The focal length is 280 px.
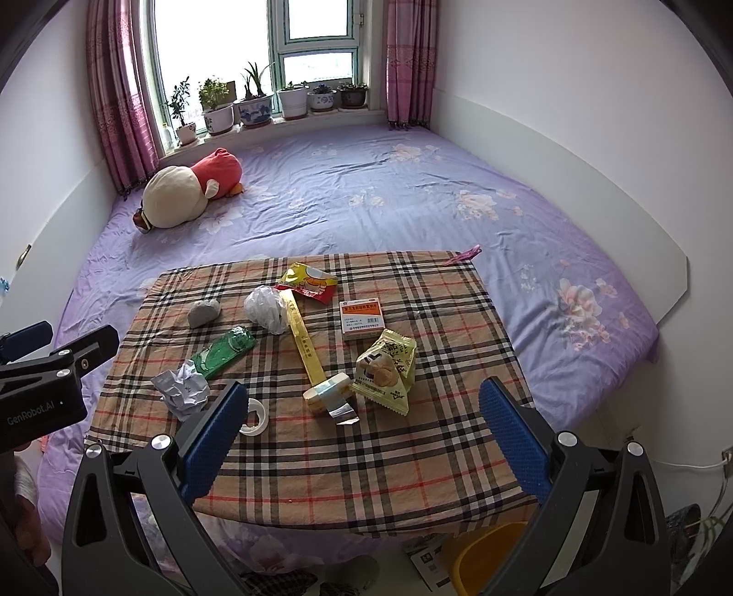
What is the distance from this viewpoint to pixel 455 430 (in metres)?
0.251

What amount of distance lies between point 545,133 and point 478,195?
1.499ft

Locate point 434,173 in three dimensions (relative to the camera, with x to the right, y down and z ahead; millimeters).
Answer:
(329, -615, 1227)

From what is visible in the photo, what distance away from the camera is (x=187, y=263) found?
2.658 feet

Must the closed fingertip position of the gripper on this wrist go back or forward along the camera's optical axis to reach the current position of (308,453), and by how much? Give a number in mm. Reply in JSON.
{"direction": "forward", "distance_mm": 109}

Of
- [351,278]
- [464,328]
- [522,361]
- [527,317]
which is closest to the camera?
[464,328]

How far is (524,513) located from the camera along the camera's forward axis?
0.191m

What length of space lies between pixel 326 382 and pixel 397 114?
1822 millimetres

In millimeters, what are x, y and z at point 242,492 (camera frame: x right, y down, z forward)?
(-117, 181, 204)

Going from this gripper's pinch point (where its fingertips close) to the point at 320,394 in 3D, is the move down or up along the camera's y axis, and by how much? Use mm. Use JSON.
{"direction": "down", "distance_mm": 51}

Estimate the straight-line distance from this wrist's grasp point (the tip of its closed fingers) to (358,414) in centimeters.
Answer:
15.8

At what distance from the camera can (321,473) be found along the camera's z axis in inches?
8.79

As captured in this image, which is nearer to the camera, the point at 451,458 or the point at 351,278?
the point at 451,458

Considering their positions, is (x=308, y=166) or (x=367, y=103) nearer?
(x=308, y=166)

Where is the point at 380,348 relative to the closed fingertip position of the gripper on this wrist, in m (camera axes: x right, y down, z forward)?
(0.013, 0.009, 0.145)

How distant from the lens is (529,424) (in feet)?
0.249

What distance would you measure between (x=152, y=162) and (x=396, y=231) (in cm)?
152.3

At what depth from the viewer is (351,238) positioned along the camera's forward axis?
873 mm

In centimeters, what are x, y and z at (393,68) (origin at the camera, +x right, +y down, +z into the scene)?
(17.0, -142.9, 127.9)

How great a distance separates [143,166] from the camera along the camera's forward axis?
1.127m

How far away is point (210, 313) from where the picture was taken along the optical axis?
1.133 ft

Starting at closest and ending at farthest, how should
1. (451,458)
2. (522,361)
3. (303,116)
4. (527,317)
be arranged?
1. (451,458)
2. (522,361)
3. (527,317)
4. (303,116)

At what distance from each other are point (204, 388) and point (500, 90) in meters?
1.601

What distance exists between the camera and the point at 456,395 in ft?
0.915

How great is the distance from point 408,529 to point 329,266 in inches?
14.60

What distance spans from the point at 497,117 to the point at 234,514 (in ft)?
5.428

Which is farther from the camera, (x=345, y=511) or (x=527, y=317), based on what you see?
(x=527, y=317)
